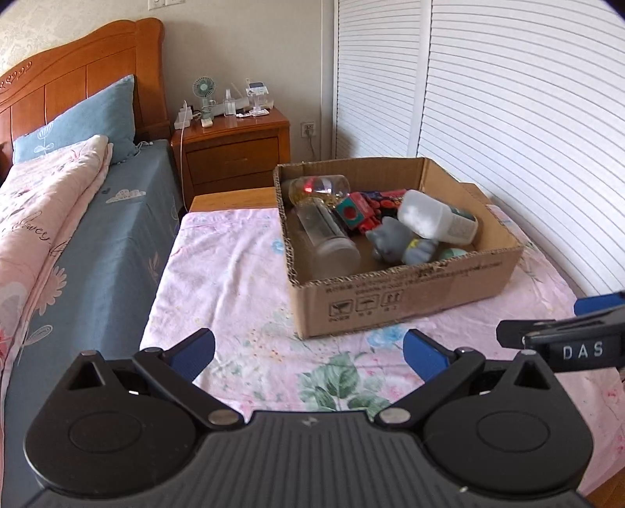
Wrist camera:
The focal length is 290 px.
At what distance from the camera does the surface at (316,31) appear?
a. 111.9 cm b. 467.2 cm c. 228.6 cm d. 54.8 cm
a
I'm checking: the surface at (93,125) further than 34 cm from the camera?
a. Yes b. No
a
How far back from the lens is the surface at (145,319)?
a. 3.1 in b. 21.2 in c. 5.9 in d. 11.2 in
b
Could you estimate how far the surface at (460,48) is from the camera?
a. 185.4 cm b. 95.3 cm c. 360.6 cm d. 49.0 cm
d
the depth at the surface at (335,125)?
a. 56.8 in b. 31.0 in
a
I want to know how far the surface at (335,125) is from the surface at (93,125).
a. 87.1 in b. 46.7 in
b
